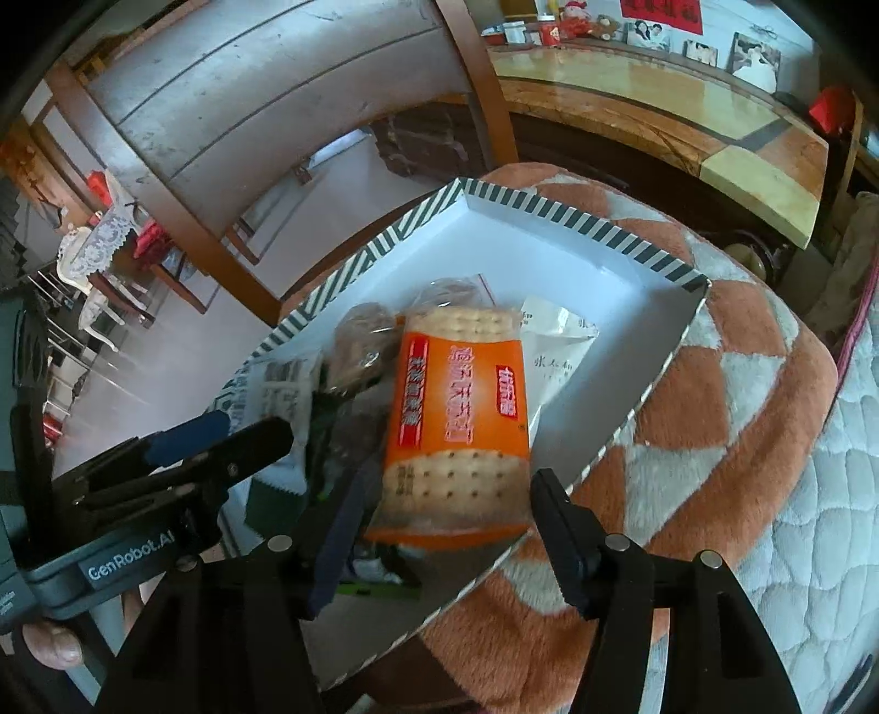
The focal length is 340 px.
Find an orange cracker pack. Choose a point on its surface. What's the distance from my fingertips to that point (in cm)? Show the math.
Where the fingertips would meet: at (444, 482), depth ~ 12.9 cm
Orange cracker pack: at (456, 457), depth ~ 12.8 cm
Forward = object depth - fingertip depth = 12.8 - 12.9 = -0.1 cm
Right of the fingertips ~ 0.4 cm
Down from the fingertips ~ -1.1 cm
Straight-line distance = sqrt(forward**2 + right**2 + down**2) = sqrt((-0.1)**2 + 0.4**2 + (-1.1)**2) = 1.2 cm
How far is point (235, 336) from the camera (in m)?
1.14
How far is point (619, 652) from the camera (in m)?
0.04
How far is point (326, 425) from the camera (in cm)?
17.0
